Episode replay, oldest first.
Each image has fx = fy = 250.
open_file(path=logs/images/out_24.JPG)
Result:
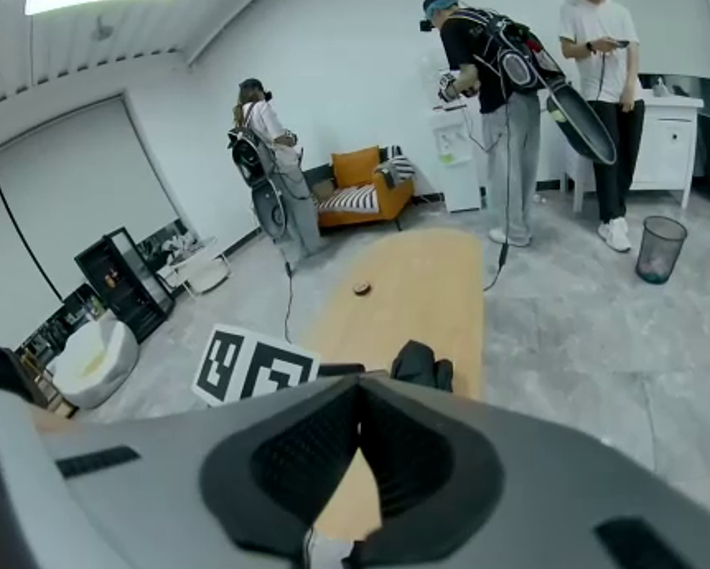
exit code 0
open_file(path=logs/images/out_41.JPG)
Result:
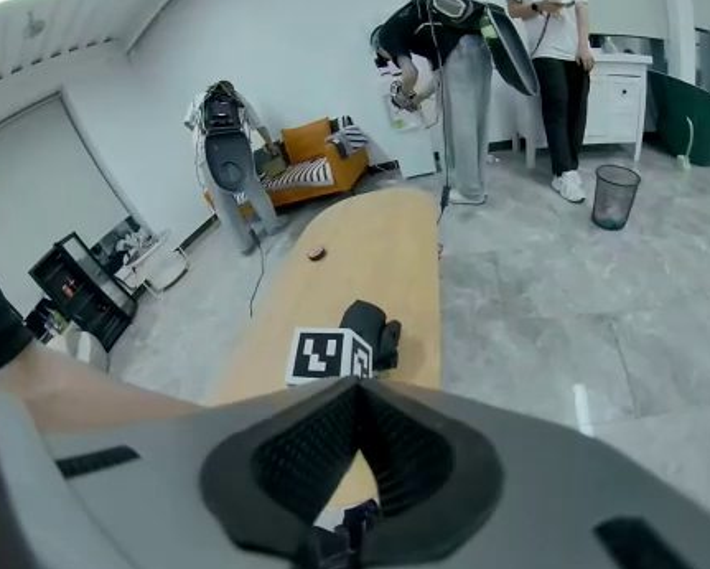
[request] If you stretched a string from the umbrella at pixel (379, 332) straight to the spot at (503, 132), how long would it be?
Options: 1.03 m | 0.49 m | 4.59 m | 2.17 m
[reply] 2.17 m
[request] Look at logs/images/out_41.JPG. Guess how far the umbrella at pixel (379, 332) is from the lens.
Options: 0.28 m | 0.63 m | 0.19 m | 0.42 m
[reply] 0.42 m
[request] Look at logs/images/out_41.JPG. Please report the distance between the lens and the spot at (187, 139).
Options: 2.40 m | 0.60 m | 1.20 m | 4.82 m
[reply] 2.40 m
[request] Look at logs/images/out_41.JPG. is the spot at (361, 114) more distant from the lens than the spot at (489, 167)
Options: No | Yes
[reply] Yes
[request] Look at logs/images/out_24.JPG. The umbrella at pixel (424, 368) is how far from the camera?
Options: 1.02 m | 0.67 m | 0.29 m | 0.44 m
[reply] 0.44 m
